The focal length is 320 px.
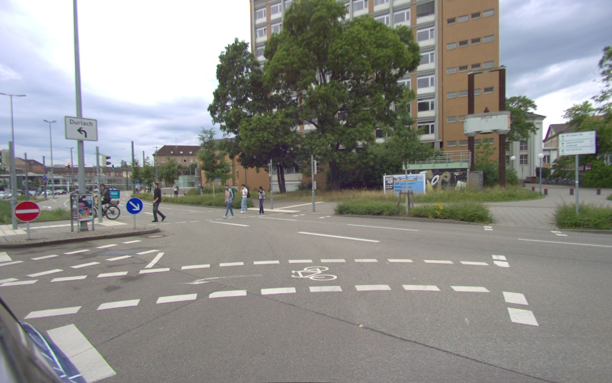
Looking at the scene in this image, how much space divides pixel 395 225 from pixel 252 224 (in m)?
6.39

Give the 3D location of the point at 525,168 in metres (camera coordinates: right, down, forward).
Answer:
(55.20, -5.11, 78.34)

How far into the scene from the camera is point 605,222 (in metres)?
10.6

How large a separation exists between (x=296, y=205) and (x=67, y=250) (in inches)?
737

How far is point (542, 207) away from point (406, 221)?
9029 millimetres

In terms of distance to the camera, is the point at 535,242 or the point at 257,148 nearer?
the point at 535,242

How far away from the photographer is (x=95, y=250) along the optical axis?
831cm

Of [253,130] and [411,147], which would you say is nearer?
[411,147]

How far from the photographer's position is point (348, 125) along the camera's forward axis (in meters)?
30.5

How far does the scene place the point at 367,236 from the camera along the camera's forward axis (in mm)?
10485

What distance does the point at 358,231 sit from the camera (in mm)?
11847

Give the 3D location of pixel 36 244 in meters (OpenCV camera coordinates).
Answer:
(-7.44, 1.48, 8.93)

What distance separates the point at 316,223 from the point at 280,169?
21346mm

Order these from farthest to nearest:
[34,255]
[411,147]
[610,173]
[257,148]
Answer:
1. [610,173]
2. [257,148]
3. [411,147]
4. [34,255]

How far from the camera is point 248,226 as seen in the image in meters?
13.7

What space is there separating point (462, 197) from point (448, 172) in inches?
109

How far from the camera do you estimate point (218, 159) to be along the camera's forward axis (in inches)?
1125

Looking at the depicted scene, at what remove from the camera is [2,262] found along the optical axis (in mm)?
7120

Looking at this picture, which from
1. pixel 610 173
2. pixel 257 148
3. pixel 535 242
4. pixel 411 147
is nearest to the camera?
pixel 535 242

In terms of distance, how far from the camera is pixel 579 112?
4084 cm

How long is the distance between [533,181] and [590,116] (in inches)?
1361

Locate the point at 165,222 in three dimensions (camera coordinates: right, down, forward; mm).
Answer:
(-6571, 1536, 15442)

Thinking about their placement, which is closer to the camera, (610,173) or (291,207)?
(291,207)
